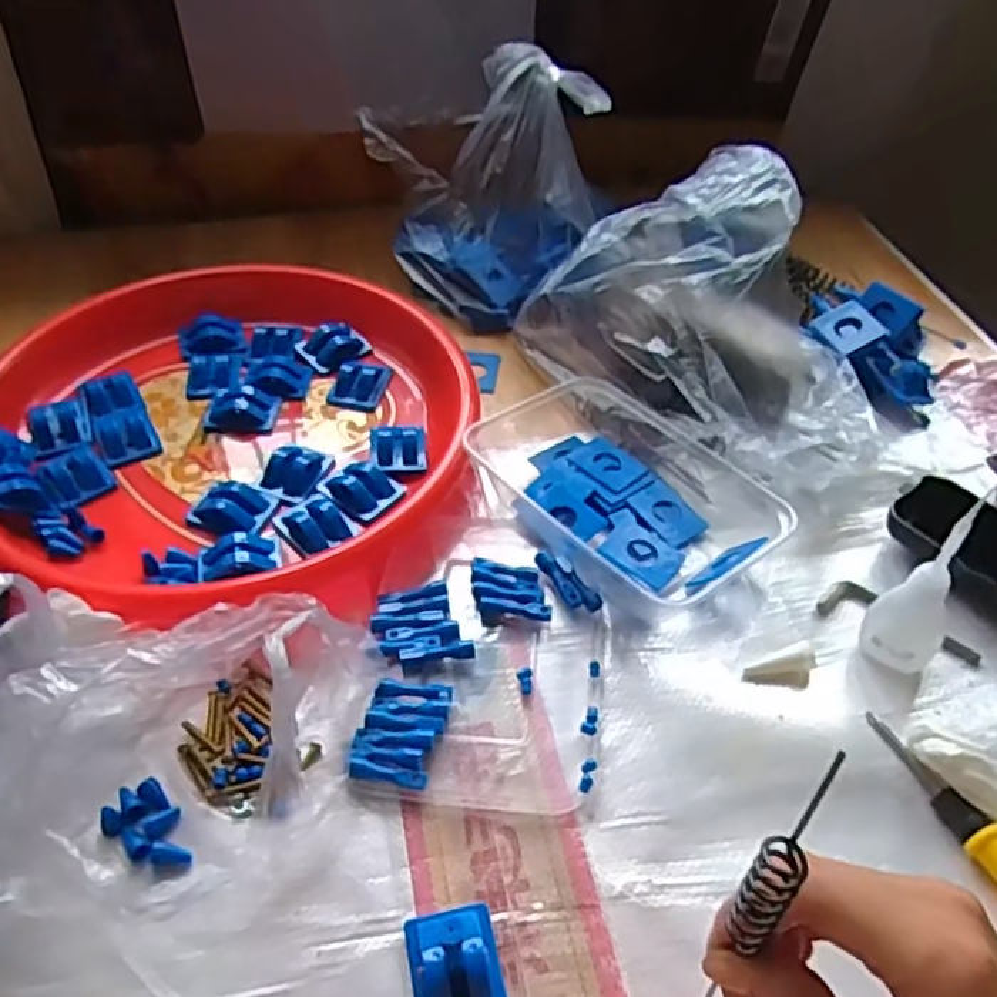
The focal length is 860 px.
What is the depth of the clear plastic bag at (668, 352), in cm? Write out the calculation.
Edges: (624, 208), (800, 496)
Real size ≈ 20.9 cm
Apparent size = √((800 - 624)² + (496 - 208)²) = 338 px
Depth = focal length · real size / apparent size = 860 · 20.9 / 338 = 53.2 cm
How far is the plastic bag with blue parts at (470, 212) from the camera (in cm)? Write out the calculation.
Edges: (501, 45), (501, 330)
Real size ≈ 20.5 cm
Apparent size = 330 - 45 = 285 px
Depth = focal length · real size / apparent size = 860 · 20.5 / 285 = 61.9 cm
